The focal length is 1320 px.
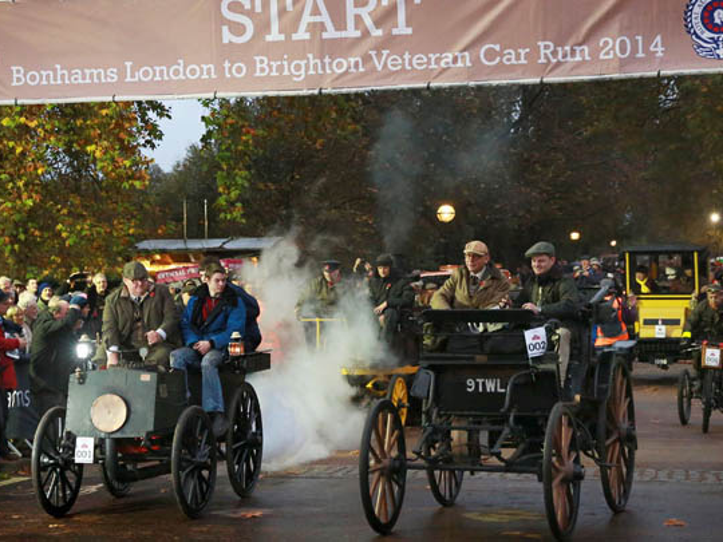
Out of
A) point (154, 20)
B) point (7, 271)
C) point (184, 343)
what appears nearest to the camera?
point (184, 343)

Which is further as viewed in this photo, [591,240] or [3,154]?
[591,240]

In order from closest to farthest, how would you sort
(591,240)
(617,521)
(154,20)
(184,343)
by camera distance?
(617,521) → (184,343) → (154,20) → (591,240)

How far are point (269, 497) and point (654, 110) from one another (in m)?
25.7

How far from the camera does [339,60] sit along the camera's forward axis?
1279cm

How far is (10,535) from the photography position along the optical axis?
9.10 metres

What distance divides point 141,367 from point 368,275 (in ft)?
28.1

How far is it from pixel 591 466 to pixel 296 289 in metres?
6.81

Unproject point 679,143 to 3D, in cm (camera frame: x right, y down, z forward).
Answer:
(885, -354, 3677)

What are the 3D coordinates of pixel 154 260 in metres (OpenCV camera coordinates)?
(-6.55, -0.34, 41.80)

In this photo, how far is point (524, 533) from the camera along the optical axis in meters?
8.94

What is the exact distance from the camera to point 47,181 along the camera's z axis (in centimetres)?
2566

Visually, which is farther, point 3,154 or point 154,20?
point 3,154

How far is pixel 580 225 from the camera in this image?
53.5 meters

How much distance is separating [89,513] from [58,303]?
13.0 feet

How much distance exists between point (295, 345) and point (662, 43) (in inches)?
273

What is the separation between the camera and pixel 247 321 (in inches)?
452

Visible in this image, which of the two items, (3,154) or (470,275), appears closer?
(470,275)

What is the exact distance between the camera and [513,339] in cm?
911

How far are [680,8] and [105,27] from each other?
222 inches

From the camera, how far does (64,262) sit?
2928 cm

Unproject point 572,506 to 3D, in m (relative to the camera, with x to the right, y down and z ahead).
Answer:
(1.37, 1.53, 8.60)

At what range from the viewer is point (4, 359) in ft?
44.0
